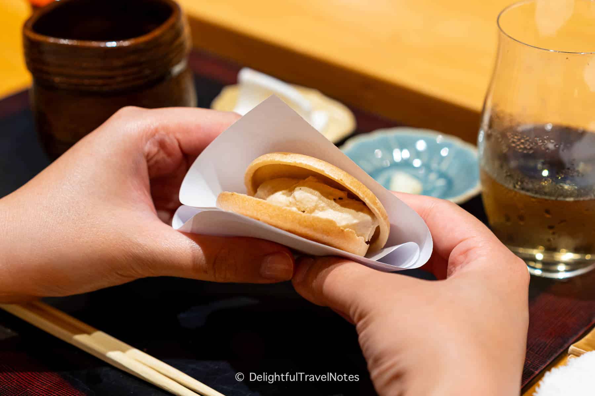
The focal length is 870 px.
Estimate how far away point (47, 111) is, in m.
0.57
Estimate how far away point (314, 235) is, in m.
0.42
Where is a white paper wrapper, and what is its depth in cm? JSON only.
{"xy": [299, 141], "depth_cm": 45.0}
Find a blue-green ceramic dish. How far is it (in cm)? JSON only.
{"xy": [418, 160], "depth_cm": 63.8}
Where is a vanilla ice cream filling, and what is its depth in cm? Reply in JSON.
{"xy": [320, 202], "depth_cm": 42.6}
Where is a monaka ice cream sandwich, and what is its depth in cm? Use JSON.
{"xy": [311, 202], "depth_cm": 42.5}
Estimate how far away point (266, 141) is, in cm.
45.8
